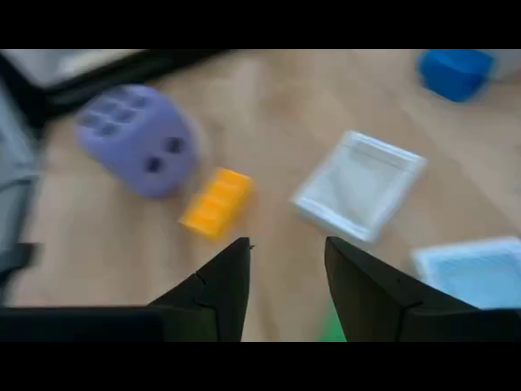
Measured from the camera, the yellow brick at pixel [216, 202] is twenty-five centimetres away.
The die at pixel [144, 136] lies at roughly twenty-four centimetres from the camera.
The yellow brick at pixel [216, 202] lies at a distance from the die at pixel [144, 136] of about eight centimetres.
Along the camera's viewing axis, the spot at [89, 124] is twenty-five centimetres out.
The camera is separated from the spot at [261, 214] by twenty-six centimetres.
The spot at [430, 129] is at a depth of twenty-seven centimetres.
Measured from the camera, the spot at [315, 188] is twenty-four centimetres away.
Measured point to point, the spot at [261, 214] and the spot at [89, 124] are seventeen centimetres apart.
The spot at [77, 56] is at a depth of fifty-two centimetres.
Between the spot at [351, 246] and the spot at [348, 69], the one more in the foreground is the spot at [351, 246].
